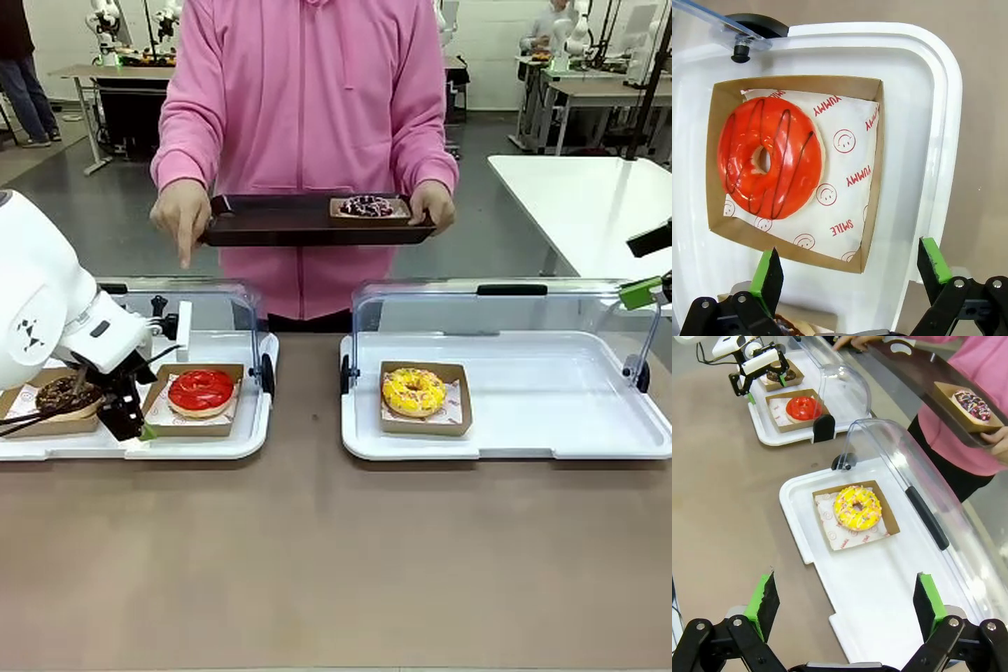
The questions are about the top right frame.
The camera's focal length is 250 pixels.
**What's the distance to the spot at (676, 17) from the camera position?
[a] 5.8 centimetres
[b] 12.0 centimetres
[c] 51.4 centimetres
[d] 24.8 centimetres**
[d] 24.8 centimetres

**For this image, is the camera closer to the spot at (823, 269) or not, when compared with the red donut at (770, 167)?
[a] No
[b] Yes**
[a] No

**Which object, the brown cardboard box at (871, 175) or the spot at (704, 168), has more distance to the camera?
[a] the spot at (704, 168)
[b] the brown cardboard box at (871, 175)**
[a] the spot at (704, 168)

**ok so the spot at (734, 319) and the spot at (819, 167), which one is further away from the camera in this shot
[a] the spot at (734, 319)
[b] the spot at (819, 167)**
[b] the spot at (819, 167)

